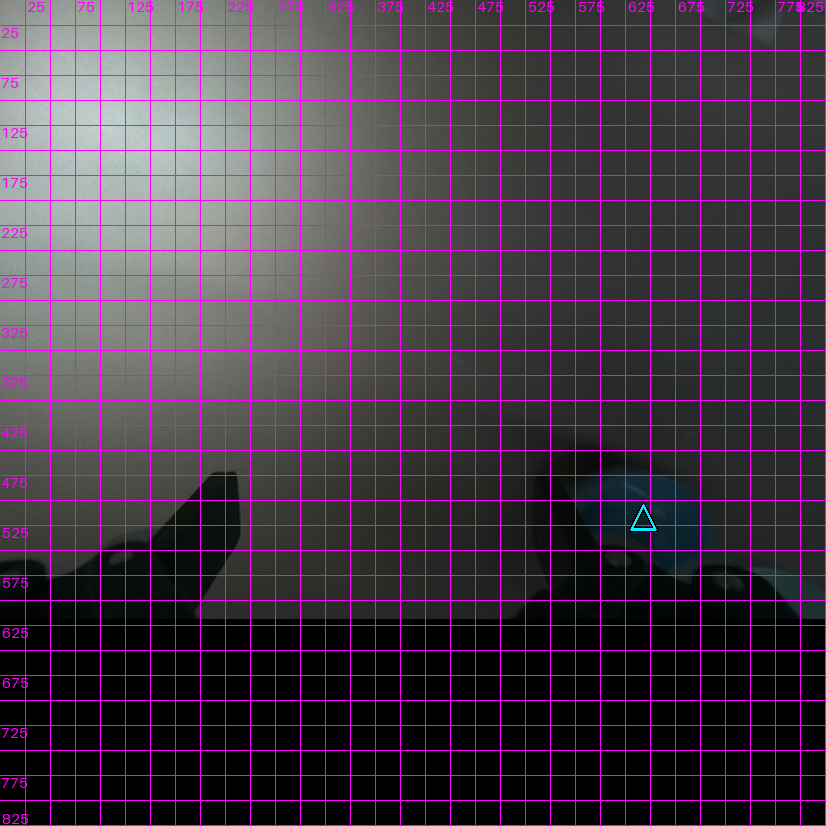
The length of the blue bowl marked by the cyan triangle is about 13.0 cm.
